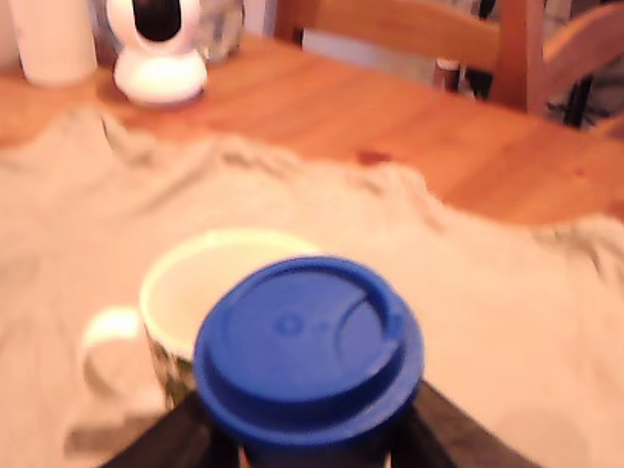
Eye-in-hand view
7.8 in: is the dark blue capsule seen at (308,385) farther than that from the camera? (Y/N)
N

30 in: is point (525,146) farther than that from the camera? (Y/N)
N

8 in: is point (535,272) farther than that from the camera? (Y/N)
Y

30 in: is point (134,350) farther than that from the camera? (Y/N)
N

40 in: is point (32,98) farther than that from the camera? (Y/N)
N

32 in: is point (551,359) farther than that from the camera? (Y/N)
N

